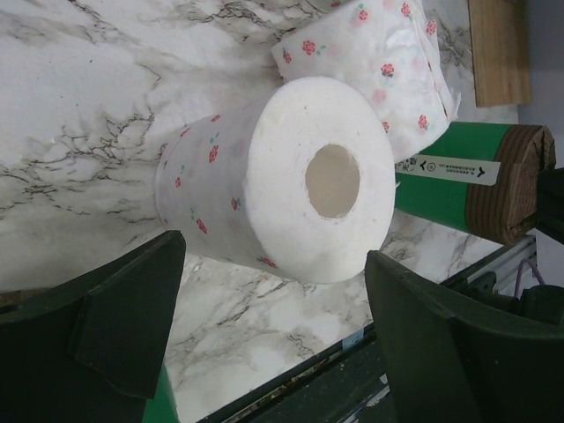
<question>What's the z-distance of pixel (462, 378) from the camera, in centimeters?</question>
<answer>6.7 centimeters</answer>
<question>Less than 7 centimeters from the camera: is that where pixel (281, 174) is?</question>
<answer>no</answer>
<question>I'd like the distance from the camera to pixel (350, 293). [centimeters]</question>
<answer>36.3 centimeters</answer>
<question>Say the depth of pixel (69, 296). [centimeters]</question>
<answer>8.5 centimeters</answer>
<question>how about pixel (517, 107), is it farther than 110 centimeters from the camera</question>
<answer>no</answer>
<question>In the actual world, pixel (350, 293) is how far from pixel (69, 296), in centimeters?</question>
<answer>31.0 centimeters</answer>
